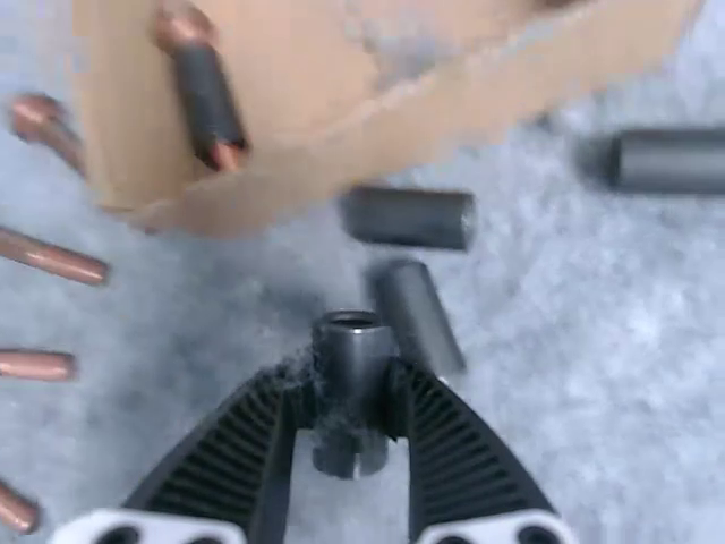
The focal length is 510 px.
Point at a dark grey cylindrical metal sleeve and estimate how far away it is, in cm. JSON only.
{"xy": [416, 218], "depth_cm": 14.8}
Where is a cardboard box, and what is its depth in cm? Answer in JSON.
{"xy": [354, 90], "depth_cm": 17.2}
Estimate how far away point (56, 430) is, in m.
0.20
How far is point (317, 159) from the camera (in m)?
0.14
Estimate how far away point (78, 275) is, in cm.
19.1
